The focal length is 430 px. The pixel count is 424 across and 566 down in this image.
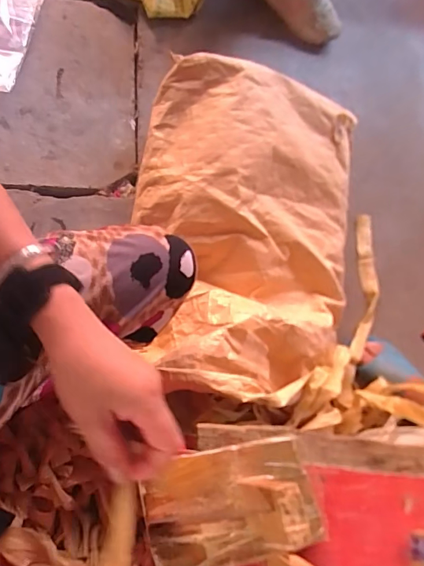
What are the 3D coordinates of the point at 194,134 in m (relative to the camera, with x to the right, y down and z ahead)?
(-0.052, -0.282, 0.830)

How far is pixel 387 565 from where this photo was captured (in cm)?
42.2

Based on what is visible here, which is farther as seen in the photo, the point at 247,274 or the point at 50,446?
the point at 247,274

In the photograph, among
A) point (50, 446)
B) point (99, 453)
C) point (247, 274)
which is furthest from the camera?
point (247, 274)

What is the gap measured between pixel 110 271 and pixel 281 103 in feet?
1.921

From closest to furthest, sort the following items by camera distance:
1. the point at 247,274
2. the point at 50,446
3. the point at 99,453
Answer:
1. the point at 99,453
2. the point at 50,446
3. the point at 247,274

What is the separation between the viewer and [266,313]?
2.451ft

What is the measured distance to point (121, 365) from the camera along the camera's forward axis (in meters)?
0.285

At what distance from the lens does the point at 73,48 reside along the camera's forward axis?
1.023 metres

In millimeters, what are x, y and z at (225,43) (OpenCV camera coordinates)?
(8, -598, 1101)

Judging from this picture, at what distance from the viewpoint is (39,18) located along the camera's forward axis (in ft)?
3.336

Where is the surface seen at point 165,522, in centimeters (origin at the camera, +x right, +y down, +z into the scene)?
(-4.7, 20.1, 36.4)

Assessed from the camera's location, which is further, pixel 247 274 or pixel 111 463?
pixel 247 274

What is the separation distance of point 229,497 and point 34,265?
257 millimetres

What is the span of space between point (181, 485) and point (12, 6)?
116.4cm

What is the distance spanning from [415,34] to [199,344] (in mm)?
1016

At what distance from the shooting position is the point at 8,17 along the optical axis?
101.0 cm

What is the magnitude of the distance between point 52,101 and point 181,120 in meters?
0.353

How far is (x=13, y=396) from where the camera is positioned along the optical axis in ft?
1.422

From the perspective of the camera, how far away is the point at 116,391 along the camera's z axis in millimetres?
280

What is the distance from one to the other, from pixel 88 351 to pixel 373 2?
1.438 metres

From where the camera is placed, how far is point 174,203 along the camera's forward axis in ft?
2.706
